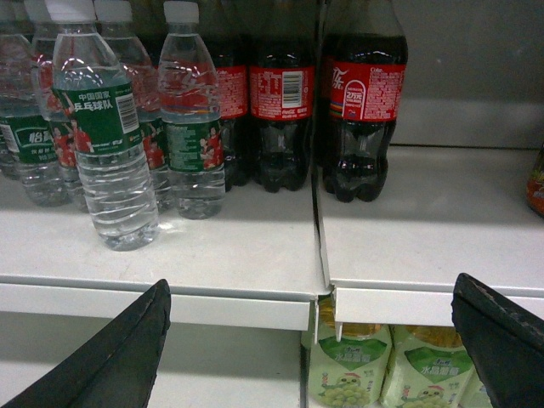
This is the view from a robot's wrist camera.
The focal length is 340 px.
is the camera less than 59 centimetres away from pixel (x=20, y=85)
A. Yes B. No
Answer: A
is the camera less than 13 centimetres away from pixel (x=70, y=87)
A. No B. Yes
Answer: A
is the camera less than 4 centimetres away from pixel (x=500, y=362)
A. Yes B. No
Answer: B
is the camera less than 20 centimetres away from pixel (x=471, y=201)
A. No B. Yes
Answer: A
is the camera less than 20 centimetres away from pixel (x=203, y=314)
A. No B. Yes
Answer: A
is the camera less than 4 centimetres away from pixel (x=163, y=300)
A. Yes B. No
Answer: B
